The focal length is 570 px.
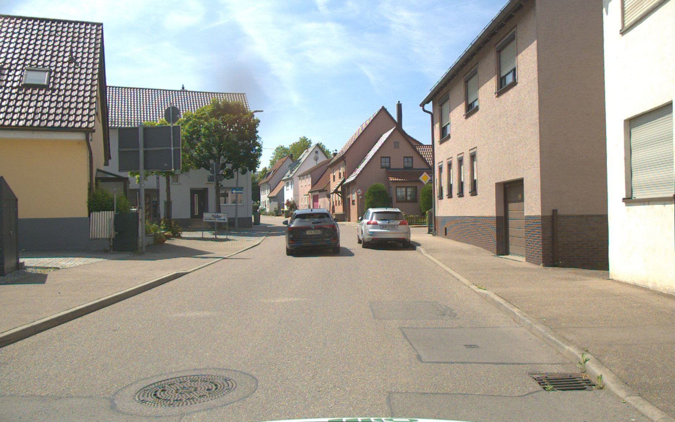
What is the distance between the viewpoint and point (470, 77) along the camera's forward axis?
20594mm

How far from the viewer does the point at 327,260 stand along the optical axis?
16.0 meters

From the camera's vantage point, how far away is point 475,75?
20212mm

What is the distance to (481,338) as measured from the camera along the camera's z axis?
259 inches

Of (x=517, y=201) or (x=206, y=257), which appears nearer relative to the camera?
(x=517, y=201)

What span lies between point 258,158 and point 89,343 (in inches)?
1262

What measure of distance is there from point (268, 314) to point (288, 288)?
257 cm

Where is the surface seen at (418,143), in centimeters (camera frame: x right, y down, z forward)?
(711, -577, 5357)

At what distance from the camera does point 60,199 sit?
1874 cm

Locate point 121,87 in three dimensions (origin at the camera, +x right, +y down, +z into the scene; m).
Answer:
(-16.31, -8.42, 41.75)

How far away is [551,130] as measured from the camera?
556 inches

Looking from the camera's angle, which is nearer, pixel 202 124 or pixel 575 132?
pixel 575 132

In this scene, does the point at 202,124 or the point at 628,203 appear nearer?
the point at 628,203

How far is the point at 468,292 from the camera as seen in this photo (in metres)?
10.2

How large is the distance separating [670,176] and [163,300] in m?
8.66

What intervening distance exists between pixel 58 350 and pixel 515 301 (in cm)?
616

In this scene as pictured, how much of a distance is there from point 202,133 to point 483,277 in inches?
1024

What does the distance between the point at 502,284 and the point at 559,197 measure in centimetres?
452

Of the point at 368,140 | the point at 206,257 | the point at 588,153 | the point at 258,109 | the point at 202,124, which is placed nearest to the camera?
the point at 588,153

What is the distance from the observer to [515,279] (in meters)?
11.3

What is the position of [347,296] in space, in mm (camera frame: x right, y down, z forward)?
(78, 1452, 9682)

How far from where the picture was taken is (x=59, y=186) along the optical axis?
1876 cm

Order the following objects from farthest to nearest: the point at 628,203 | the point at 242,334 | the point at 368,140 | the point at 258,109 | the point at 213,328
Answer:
the point at 368,140, the point at 258,109, the point at 628,203, the point at 213,328, the point at 242,334
